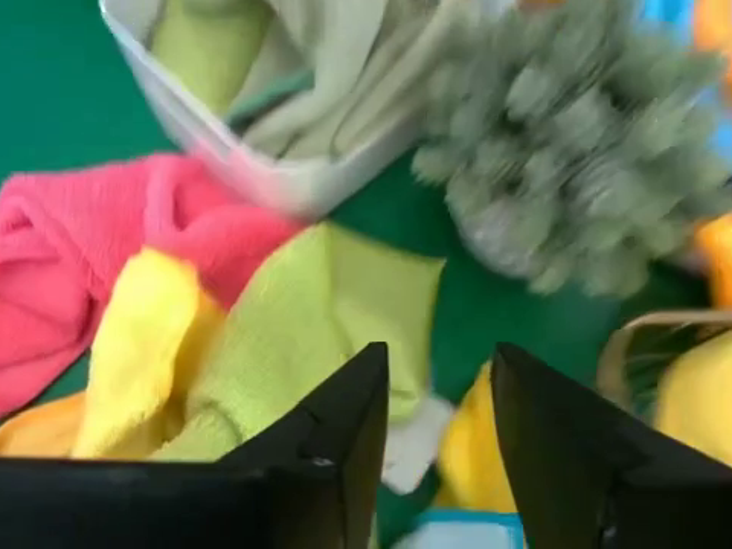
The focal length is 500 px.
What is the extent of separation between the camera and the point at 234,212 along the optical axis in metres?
0.245

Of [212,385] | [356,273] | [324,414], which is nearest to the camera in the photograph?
[324,414]

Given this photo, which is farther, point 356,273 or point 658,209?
point 356,273

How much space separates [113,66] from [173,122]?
0.291ft

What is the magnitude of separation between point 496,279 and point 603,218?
0.353 feet

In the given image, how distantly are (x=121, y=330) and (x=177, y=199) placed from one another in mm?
85

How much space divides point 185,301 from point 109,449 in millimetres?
62

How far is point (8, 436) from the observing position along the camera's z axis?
0.748 ft

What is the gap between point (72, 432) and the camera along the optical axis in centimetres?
22.3

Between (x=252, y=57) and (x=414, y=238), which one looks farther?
(x=414, y=238)

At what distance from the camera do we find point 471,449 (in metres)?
0.243

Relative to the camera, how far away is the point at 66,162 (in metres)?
0.286

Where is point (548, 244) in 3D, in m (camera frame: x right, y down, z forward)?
(0.083, -0.014, 0.223)

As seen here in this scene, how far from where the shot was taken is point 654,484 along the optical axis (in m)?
0.050

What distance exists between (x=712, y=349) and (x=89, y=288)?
0.923 feet

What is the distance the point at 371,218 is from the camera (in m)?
0.304

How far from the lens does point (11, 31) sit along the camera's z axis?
31.2 cm

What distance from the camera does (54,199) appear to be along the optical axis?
0.787ft

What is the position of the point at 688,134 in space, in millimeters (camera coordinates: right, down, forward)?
(131, -57, 195)

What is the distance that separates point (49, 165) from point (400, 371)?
9.02 inches

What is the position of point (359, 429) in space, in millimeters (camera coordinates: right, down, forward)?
(-1, 21, 68)

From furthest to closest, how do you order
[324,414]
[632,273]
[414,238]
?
[414,238], [632,273], [324,414]
